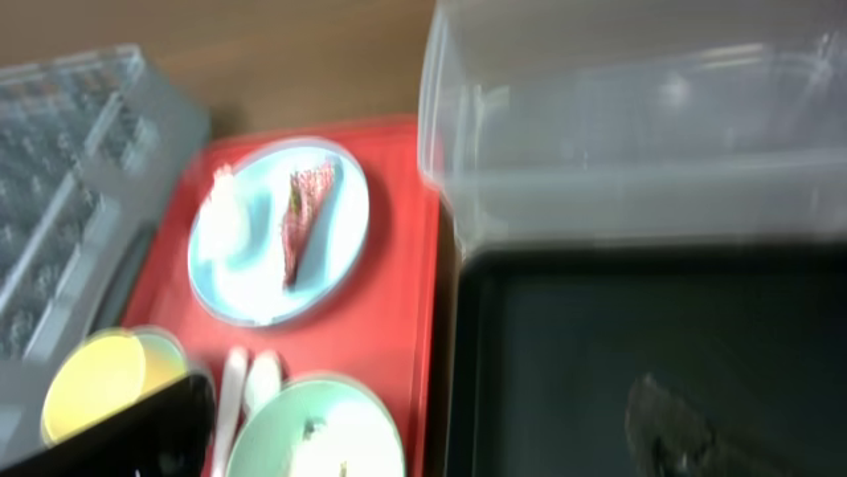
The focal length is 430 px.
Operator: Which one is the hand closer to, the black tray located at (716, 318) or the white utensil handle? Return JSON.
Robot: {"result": "black tray"}
